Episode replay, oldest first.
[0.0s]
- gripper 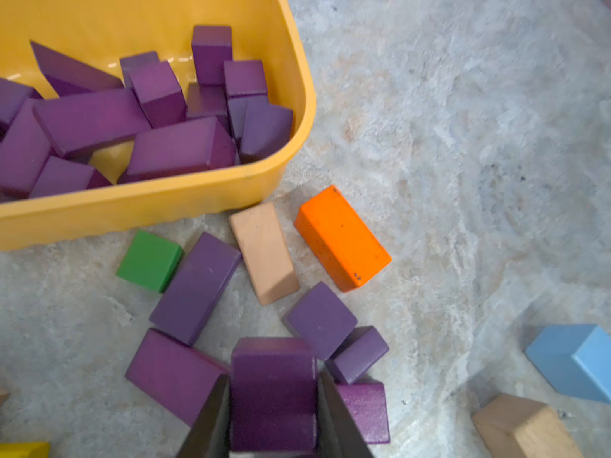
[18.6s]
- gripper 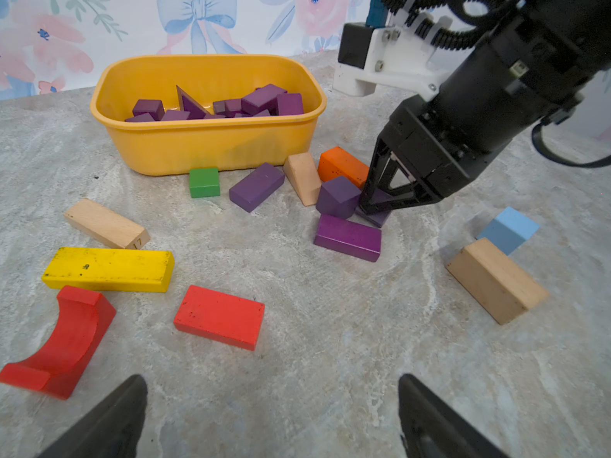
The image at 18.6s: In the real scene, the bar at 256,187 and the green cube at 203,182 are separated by 5.5 centimetres, point to point.
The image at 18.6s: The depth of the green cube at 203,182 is 27.2 centimetres.
